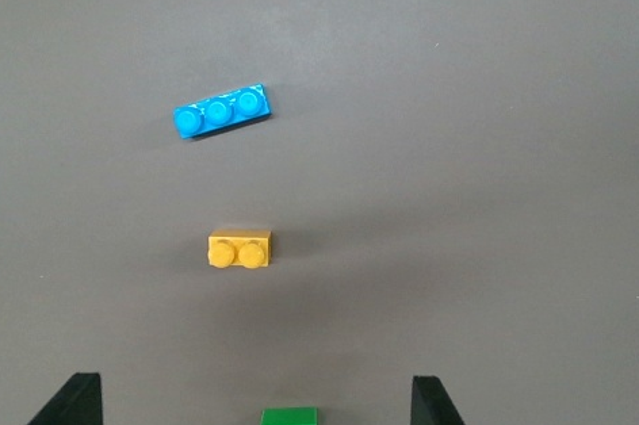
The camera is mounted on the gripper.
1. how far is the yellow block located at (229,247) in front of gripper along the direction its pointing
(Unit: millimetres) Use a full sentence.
Depth-wise, along the approach, the yellow block located at (229,247) lies in front of the fingers by 378mm.
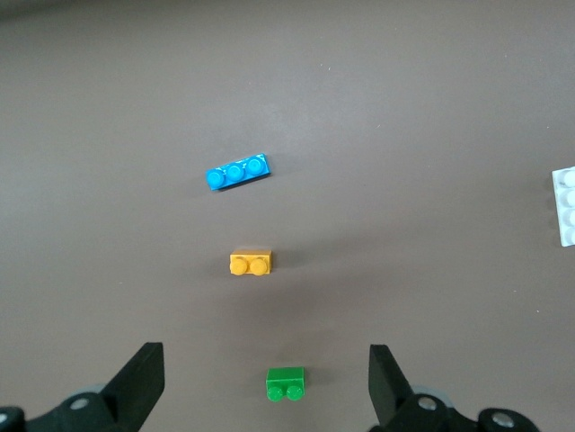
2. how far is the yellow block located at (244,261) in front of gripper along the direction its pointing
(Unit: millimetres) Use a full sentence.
Depth-wise, along the approach, the yellow block located at (244,261) lies in front of the fingers by 380mm.
